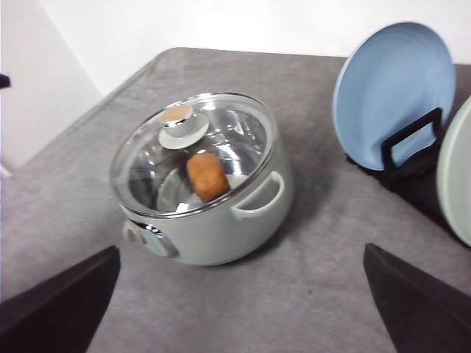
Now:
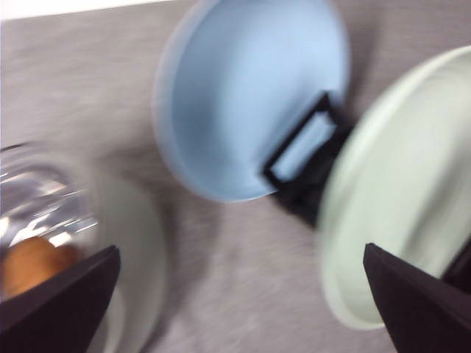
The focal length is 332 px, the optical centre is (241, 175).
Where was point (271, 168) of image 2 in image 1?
[391, 149]
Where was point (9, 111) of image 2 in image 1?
[177, 99]
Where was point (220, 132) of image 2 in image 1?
[363, 114]
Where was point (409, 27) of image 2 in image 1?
out of view
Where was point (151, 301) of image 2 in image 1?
[286, 206]
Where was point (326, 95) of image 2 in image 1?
[441, 111]
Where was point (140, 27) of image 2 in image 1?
[290, 68]
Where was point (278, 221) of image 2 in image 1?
[380, 195]
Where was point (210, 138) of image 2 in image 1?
[356, 114]
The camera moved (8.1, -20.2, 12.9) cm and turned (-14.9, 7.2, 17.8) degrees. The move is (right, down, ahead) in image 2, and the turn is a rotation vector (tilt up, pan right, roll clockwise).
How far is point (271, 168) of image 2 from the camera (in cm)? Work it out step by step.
Same point in image 1: (391, 149)
Lens distortion: small
Corrected for the turn = (391, 149) rotated by (14.9, -7.2, -17.8) degrees = (324, 22)
Parallax in y = 22 - 168 = -146 px
Pixels from centre = 22 - 175 = -153 px
Depth = (focal length * move down - pixels from centre * move ahead) / parallax = (332 * (-20.2) - (-153) * 12.9) / (-146) = (-6706.4 - (-1973.7)) / (-146) = -4732.7 / (-146) = 32.4 cm
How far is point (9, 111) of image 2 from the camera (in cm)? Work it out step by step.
Same point in image 1: (177, 99)
Lens distortion: small
Corrected for the turn = (177, 99) rotated by (14.9, -7.2, -17.8) degrees = (87, 31)
Parallax in y = 31 - 111 = -80 px
Pixels from centre = 31 - 175 = -144 px
Depth = (focal length * move down - pixels from centre * move ahead) / parallax = (332 * (-20.2) - (-144) * 12.9) / (-80) = (-6706.4 - (-1857.6)) / (-80) = -4848.8 / (-80) = 60.6 cm
